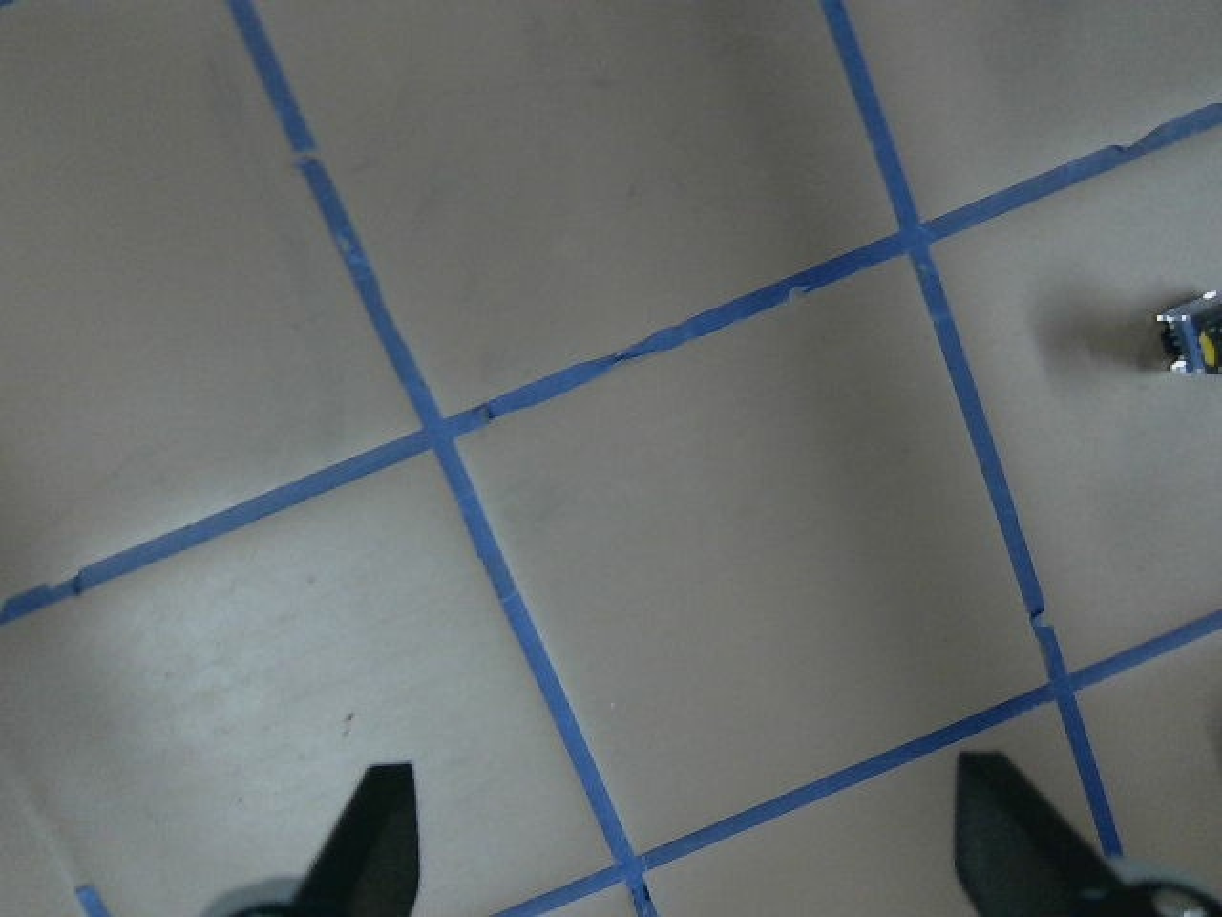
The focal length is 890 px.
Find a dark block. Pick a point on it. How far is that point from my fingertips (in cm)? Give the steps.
Where the fingertips would meet: at (680, 778), depth ≈ 16.0 cm
Dark block: at (1192, 339), depth ≈ 41.0 cm
Ahead = object depth - fingertip depth = 41.0 - 16.0 = 25.0 cm
Right of the fingertips ≈ 25.6 cm
Down from the fingertips ≈ -11.3 cm
Total distance = √(ahead² + right² + down²) = √(25.0² + 25.6² + (-11.3)²) = 37.5 cm
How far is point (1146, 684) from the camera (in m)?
0.46
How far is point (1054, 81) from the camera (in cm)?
40.7
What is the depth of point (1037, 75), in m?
0.41
